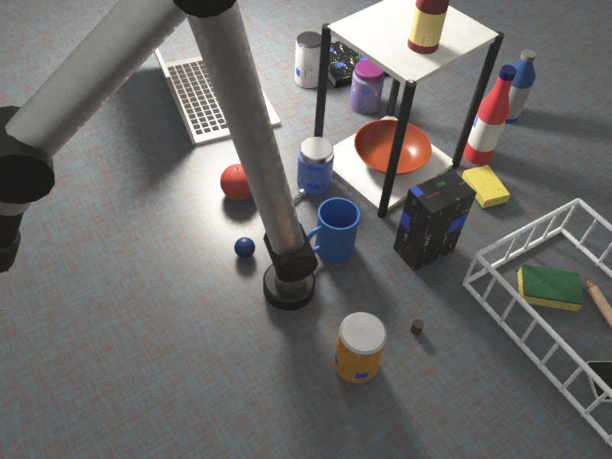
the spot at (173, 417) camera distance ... 92 centimeters
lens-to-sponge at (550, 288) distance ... 107 centimeters
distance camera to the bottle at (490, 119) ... 120 centimeters
